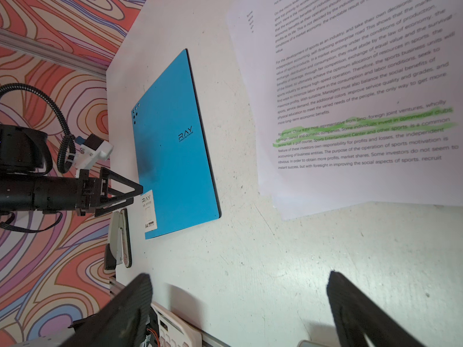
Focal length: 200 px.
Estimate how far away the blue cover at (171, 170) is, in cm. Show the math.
Real size ≈ 32.1 cm
Endpoints: (154, 82), (183, 228)
Size in the image = √((183 − 154)² + (228 − 82)²) = 149 px
Distance = focal length × real size ÷ size in the image = 200 × 32.1 ÷ 149 = 43.1 cm
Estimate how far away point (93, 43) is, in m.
0.66
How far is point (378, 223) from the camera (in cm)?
17.2
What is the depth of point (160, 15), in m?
0.45
